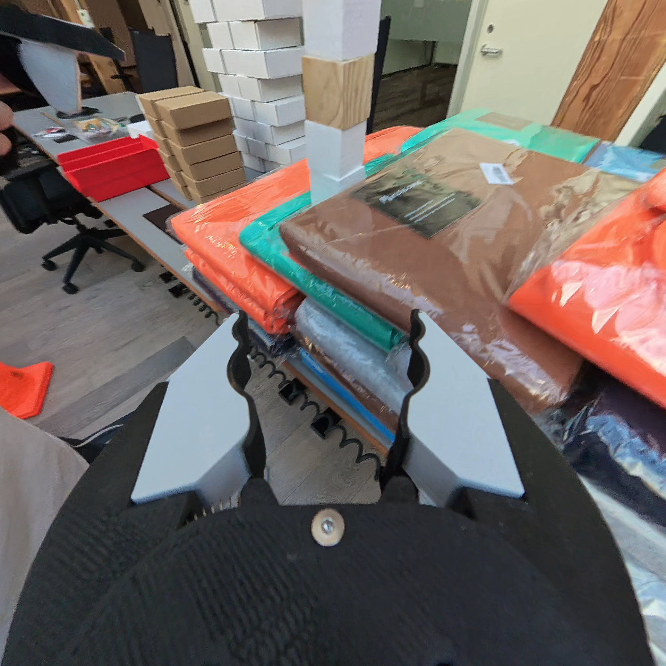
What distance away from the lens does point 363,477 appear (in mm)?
1027

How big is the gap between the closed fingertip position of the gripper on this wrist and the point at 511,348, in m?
0.128

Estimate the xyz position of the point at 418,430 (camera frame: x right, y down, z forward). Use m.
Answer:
(0.022, 0.025, 0.072)

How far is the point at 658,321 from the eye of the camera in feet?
0.456

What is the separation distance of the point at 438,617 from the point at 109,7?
247.35 inches

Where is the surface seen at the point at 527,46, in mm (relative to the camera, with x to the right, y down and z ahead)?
(1227, -1804, 1760)

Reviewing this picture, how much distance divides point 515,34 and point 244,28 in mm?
2054

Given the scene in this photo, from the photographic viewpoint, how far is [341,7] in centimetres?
22.4

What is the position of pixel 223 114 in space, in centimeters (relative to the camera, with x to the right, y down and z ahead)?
(-28.9, -57.5, 73.5)

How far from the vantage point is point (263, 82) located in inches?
30.80

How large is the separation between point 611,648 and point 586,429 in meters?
0.157

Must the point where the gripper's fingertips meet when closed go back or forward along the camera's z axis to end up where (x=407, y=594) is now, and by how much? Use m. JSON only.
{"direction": "back", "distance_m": 0.111}

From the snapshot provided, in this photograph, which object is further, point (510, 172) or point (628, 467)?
point (510, 172)

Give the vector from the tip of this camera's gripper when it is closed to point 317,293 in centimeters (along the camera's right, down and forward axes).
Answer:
(-1.5, -3.0, 15.6)

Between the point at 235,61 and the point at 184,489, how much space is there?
1.116m

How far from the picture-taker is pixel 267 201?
0.473 m

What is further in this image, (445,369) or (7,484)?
(7,484)

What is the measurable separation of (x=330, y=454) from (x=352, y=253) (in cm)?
99.6

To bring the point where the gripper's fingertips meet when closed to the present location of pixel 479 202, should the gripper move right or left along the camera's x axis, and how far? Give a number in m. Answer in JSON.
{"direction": "right", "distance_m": 0.150}

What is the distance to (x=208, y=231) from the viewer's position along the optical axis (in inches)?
16.87

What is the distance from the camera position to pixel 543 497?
2.29 inches

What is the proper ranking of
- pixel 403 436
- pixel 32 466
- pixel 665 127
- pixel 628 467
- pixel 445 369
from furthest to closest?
1. pixel 665 127
2. pixel 32 466
3. pixel 628 467
4. pixel 445 369
5. pixel 403 436

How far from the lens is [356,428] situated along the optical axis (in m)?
0.407

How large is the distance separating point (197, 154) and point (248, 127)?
0.267 meters

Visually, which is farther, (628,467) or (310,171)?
(310,171)

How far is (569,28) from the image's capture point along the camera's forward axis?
5.276 feet

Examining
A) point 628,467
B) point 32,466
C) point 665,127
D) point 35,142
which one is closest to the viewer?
point 628,467
